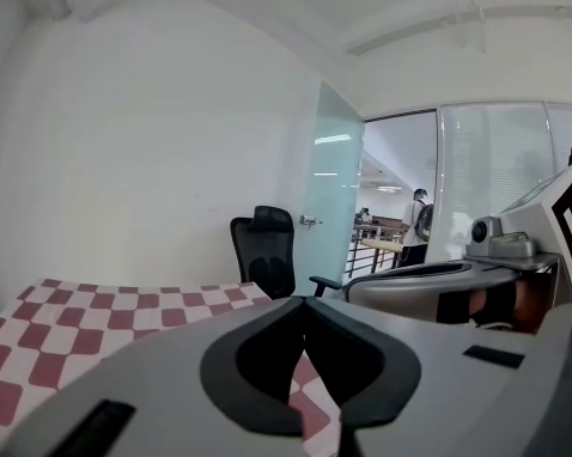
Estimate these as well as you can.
what is distance between the spot at x=135, y=169 and the spot at x=445, y=254
1. 529 cm
2. 115 cm
3. 247 cm
4. 1132 cm
3
Does the spot at x=223, y=110 appear deeper in the image than the spot at x=402, y=98?
1. No
2. Yes
1
Say whether the spot at x=423, y=121 is located less than 80 cm from the camera that shot this.
1. No
2. Yes
1
Work out whether the spot at x=274, y=135 or the spot at x=135, y=169 is the more distant one.
1. the spot at x=135, y=169
2. the spot at x=274, y=135
2
